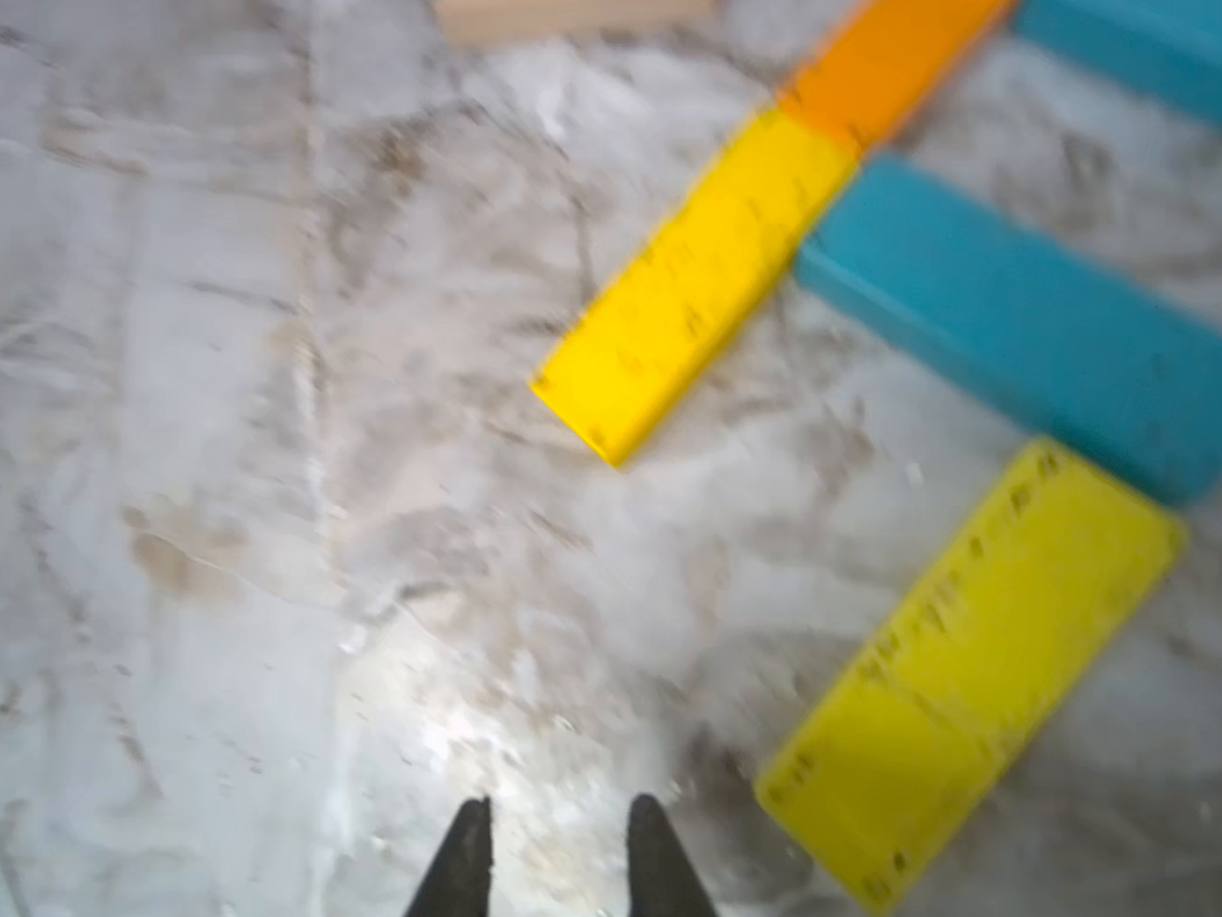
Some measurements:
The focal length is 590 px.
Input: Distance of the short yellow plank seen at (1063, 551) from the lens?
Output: 0.114 m
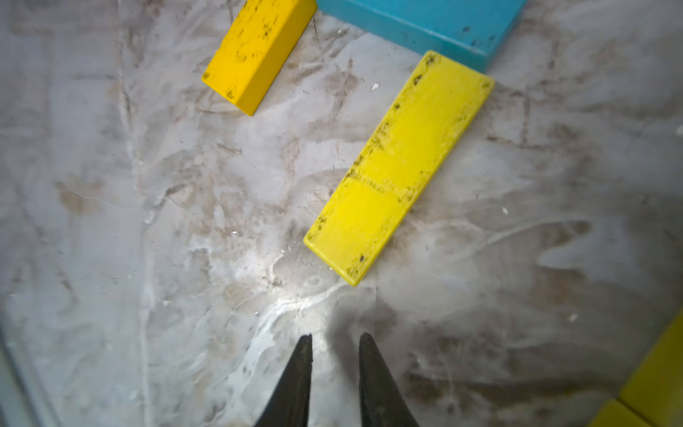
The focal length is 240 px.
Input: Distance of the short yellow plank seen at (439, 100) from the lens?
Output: 0.092 m
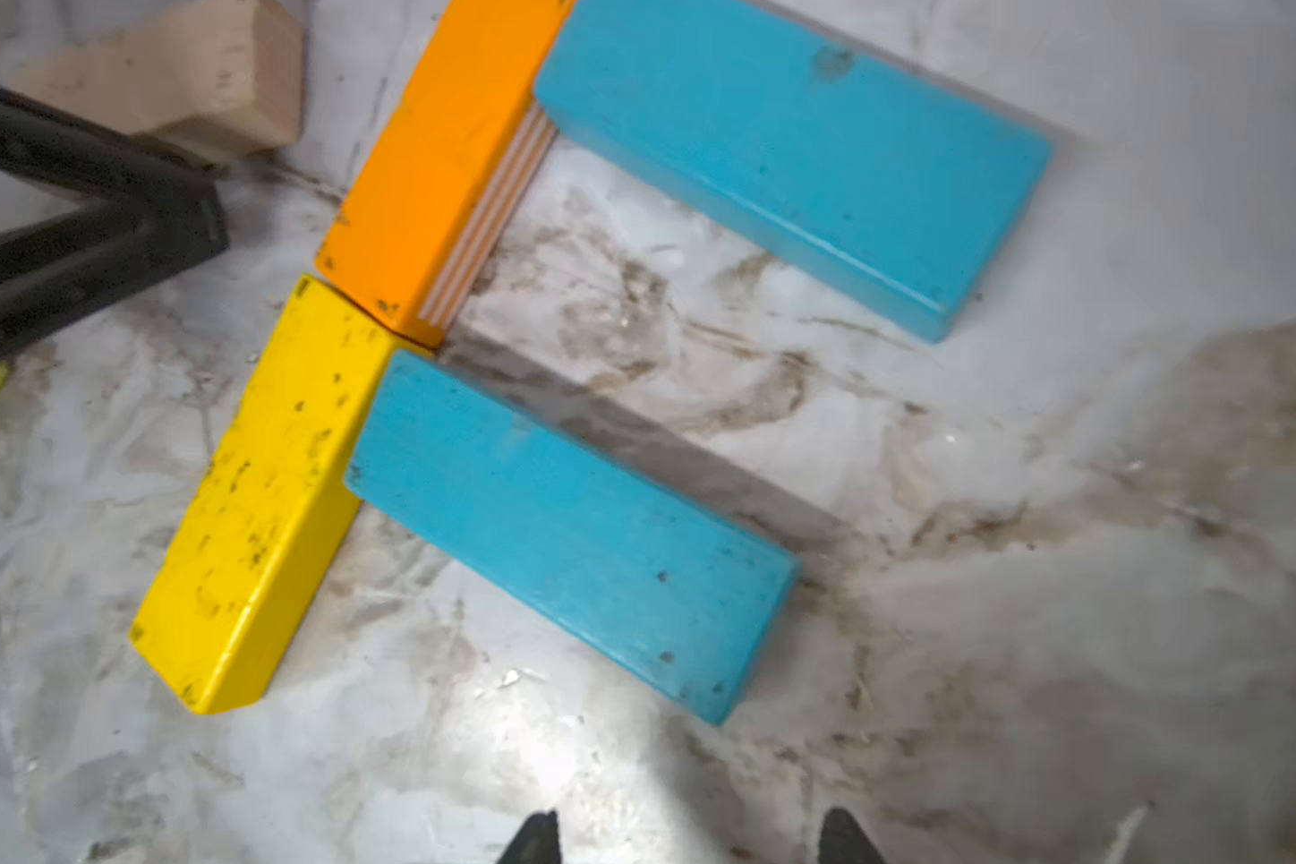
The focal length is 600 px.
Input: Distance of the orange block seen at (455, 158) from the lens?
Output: 0.121 m
